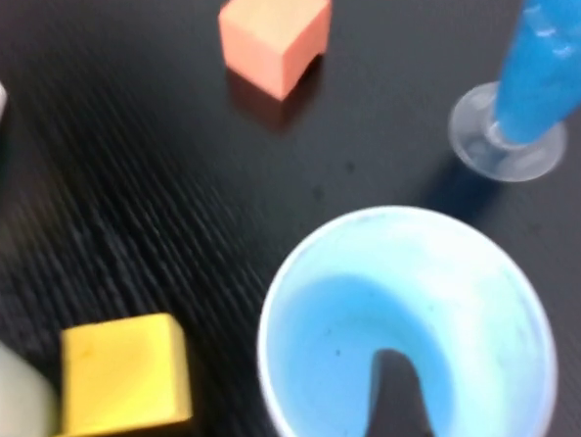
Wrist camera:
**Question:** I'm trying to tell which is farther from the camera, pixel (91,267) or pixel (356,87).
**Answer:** pixel (356,87)

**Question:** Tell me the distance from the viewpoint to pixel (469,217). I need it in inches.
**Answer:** 11.5

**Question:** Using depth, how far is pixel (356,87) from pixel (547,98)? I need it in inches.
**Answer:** 4.2

